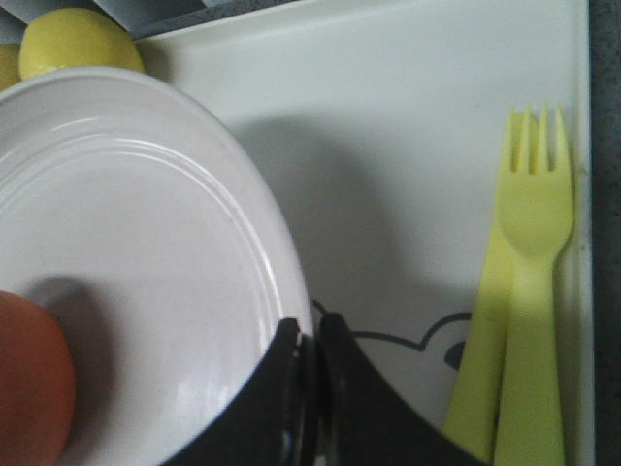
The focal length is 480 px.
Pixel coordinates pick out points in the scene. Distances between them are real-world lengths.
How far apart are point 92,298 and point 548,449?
0.154 m

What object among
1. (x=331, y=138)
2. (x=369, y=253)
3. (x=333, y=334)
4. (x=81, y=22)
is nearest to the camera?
(x=333, y=334)

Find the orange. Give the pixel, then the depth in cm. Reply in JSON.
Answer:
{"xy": [29, 389], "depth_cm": 14.3}

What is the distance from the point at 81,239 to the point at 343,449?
0.144 metres

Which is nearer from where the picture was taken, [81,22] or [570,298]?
[570,298]

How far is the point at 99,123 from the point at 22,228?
54mm

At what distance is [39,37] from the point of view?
0.847 ft

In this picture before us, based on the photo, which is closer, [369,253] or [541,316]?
[541,316]

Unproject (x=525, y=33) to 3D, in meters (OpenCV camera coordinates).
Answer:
(0.091, -0.079, 0.201)

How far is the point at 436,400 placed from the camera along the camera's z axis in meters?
0.166

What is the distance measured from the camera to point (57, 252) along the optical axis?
18.0 cm

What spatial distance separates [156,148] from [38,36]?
0.492ft

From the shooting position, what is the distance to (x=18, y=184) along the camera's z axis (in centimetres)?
19.0

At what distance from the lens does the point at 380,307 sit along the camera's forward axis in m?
0.187

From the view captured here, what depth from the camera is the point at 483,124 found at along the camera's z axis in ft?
0.639

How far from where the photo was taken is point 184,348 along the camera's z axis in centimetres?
15.4

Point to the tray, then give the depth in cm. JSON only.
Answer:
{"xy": [389, 146], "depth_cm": 21.1}

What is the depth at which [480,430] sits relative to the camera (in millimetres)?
151

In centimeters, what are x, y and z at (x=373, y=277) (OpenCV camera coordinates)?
(2.7, 2.2, 19.3)
